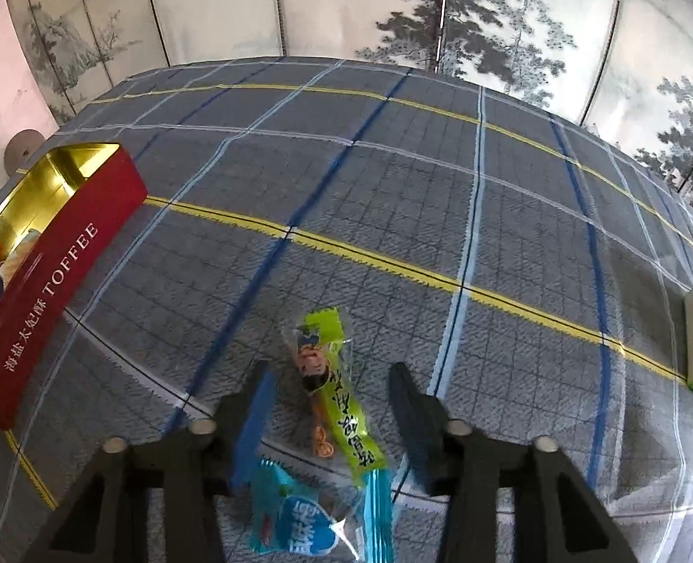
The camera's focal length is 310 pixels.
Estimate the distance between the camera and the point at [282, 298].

6.1 in

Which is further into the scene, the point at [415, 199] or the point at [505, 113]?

the point at [505, 113]

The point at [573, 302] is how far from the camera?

6.1 in

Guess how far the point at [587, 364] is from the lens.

5.2 in

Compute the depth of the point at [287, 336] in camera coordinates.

5.6 in

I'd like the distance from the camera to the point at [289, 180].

8.1 in

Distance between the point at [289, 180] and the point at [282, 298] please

3.7 in

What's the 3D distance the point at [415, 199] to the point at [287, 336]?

4.8 in

